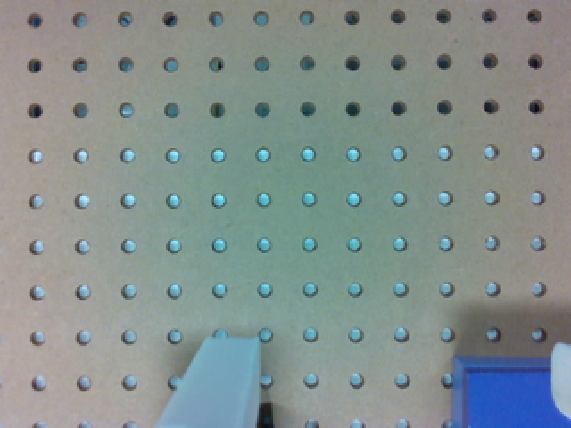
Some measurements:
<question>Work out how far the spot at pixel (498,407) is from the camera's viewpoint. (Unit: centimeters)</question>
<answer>27.8 centimeters</answer>
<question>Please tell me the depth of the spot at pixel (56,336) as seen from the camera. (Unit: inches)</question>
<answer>12.1 inches</answer>
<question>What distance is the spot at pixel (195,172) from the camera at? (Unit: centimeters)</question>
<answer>30.8 centimeters</answer>
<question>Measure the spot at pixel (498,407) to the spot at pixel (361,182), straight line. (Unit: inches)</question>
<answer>5.3 inches</answer>
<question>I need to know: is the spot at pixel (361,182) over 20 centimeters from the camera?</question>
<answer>yes</answer>
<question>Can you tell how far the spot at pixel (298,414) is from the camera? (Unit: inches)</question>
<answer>12.1 inches</answer>
